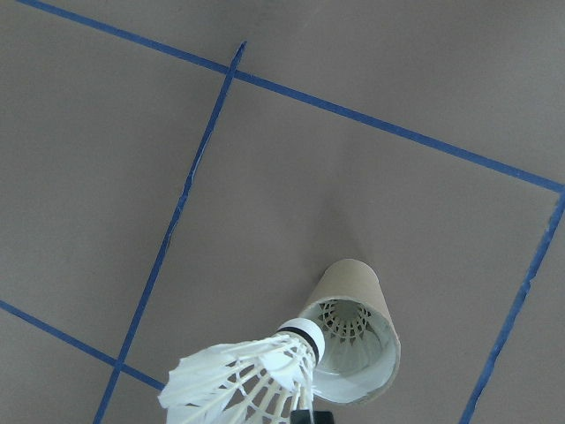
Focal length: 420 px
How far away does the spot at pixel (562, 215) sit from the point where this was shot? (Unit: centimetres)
42.5
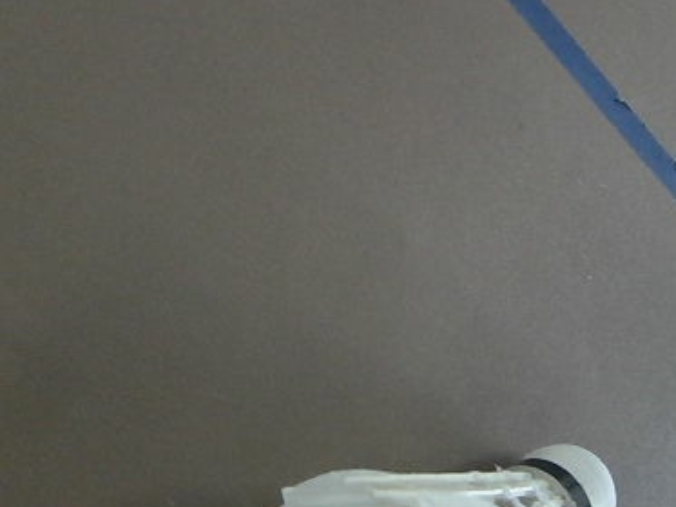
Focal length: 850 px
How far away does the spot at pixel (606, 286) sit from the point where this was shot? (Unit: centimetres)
25.0
